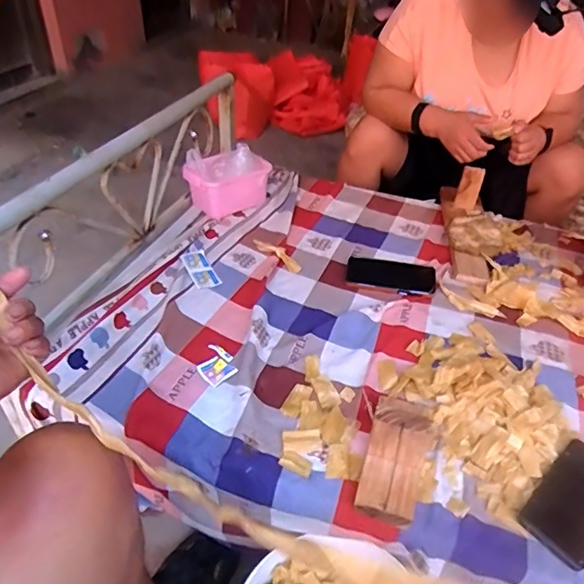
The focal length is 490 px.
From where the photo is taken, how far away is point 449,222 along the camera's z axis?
1.00 m

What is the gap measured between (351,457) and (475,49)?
37.17 inches

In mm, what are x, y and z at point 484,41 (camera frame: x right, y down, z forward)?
(427, -557, 1074)

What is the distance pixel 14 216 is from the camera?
0.64 meters

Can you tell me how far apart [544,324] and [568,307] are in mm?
69

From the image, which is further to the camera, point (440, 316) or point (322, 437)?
point (440, 316)

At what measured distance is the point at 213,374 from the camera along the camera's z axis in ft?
2.37

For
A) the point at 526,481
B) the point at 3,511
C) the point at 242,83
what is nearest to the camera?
the point at 3,511

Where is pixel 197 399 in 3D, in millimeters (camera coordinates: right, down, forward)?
(-132, 150, 690)

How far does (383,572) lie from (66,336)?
0.56 meters

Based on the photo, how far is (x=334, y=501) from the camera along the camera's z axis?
1.971 feet

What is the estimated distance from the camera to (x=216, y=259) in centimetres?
92.8

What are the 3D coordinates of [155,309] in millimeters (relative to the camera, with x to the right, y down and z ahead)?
(-226, 29, 820)

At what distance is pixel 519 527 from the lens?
562mm

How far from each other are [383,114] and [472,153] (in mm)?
273

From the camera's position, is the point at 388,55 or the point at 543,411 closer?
the point at 543,411

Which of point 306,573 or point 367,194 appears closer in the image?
point 306,573

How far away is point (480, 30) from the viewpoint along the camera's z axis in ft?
3.49

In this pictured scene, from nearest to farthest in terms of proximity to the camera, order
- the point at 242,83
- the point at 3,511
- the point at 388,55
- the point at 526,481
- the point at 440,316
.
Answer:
the point at 3,511 < the point at 526,481 < the point at 440,316 < the point at 388,55 < the point at 242,83

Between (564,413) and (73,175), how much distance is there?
2.584 ft

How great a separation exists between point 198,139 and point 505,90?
703 millimetres

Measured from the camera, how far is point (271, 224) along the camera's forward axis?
1.03m

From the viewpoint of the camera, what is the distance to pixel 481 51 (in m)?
1.09
